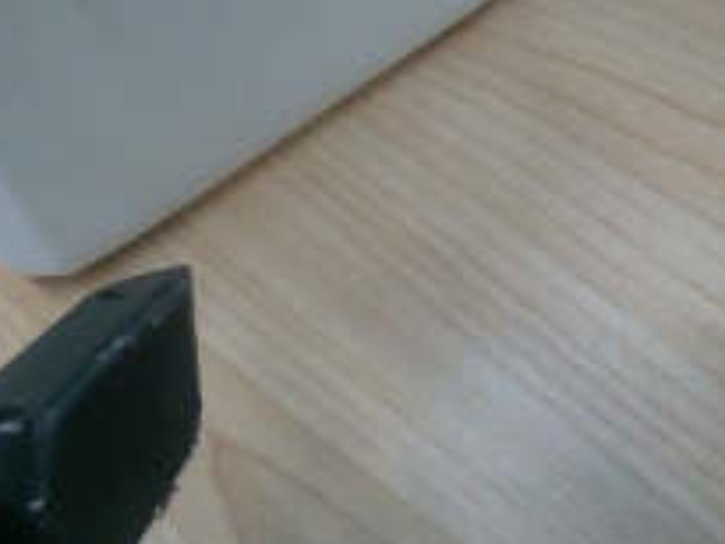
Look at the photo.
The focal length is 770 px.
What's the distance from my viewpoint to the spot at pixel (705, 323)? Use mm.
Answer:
Seen from the camera, the spot at pixel (705, 323) lies at a depth of 137 mm.
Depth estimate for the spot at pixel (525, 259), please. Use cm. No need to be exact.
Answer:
The camera sees the spot at pixel (525, 259) at a depth of 15 cm.
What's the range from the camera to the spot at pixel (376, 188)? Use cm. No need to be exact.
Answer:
In camera coordinates, the spot at pixel (376, 188) has a depth of 17 cm.
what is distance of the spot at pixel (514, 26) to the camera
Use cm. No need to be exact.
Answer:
The spot at pixel (514, 26) sits 21 cm from the camera.
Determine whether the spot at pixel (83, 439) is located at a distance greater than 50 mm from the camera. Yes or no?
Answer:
Yes
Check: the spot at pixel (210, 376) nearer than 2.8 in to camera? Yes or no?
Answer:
No
